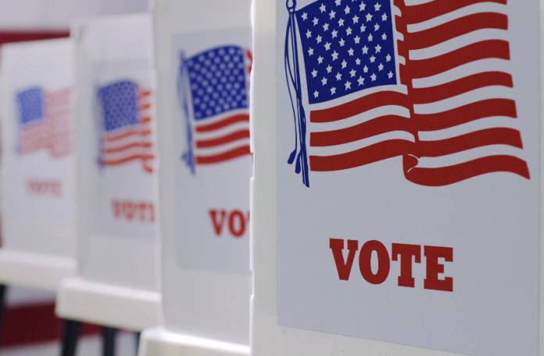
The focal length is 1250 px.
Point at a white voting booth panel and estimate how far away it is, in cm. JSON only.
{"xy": [116, 176], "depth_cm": 195.9}
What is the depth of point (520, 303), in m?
1.165
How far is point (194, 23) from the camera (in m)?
1.580
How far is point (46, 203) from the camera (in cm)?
232.8
